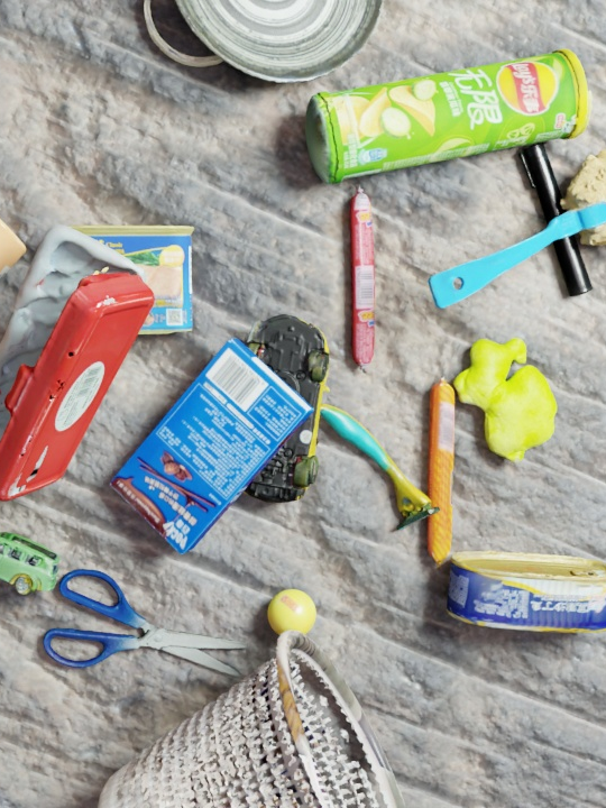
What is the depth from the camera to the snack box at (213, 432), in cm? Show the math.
Opposite edges: (274, 371), (142, 517)
Real span across the view: about 15.6 cm
Apparent span = sqrt((274 - 142)^2 + (517 - 371)^2) = 197 px
Focal length: about 1030 px
Depth = focal length * real span / apparent span = 1030 * 15.6 / 197 = 81.6 cm
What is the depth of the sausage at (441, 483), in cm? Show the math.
Opposite edges: (443, 379), (438, 565)
Real span across the view: about 15.7 cm
Apparent span = sqrt((443 - 438)^2 + (565 - 379)^2) = 186 px
Depth = focal length * real span / apparent span = 1030 * 15.7 / 186 = 86.9 cm
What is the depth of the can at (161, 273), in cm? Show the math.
Opposite edges: (74, 227), (193, 227)
Real span across the view: about 9.4 cm
Apparent span = 193 - 74 = 119 px
Depth = focal length * real span / apparent span = 1030 * 9.4 / 119 = 81.4 cm
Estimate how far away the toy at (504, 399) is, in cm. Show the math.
Opposite edges: (474, 342), (539, 445)
Real span across the view: about 10.3 cm
Apparent span = sqrt((539 - 474)^2 + (445 - 342)^2) = 122 px
Depth = focal length * real span / apparent span = 1030 * 10.3 / 122 = 87.0 cm
